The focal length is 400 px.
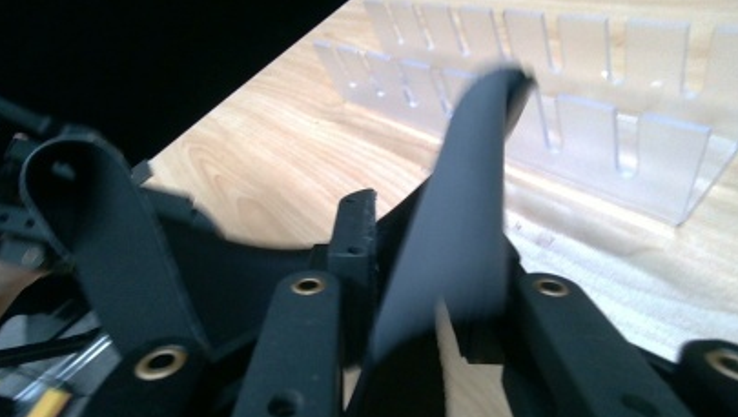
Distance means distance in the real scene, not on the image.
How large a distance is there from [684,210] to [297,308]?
207 millimetres

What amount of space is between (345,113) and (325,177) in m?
0.080

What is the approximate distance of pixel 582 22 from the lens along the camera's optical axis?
0.234 meters

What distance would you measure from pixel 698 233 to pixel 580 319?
0.182 meters

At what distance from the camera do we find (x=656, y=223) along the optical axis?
0.204 meters

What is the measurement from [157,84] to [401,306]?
2.786 ft

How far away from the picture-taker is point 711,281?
7.04 inches

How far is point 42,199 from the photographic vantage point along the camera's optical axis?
0.133m

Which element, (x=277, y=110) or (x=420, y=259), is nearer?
(x=420, y=259)

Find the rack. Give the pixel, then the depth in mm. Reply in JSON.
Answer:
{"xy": [571, 110], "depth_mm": 192}

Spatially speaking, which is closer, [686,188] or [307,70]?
[686,188]

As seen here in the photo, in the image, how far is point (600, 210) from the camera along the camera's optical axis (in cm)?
22.0

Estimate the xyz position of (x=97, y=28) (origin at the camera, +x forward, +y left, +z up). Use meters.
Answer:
(0.681, 0.465, 0.309)

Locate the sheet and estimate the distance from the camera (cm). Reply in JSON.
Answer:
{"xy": [461, 219], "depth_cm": 8.2}

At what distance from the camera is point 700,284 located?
0.179 m

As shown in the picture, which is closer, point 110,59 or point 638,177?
point 638,177

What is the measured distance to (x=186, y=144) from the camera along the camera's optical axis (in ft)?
1.512

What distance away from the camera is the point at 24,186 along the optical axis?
0.446 feet

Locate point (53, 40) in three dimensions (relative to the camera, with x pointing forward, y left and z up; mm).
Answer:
(655, 517, 275)
